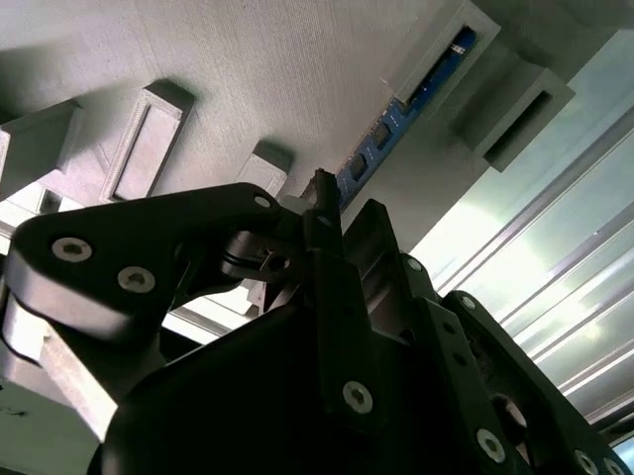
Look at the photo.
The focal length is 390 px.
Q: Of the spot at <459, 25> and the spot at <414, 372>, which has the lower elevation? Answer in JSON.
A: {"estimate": "spot at <459, 25>"}
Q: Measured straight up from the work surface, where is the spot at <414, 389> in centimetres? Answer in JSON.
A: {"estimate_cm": 11.0}
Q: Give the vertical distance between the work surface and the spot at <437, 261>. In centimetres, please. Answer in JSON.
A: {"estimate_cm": 0.0}
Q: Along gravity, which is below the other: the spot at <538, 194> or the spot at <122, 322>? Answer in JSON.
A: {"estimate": "spot at <538, 194>"}
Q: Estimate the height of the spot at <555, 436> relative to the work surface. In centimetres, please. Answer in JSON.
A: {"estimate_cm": 11.5}
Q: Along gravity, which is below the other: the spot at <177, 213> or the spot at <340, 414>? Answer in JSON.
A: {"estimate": "spot at <177, 213>"}
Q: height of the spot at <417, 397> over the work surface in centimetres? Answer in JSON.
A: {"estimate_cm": 11.2}
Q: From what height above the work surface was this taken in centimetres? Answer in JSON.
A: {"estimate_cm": 16.3}
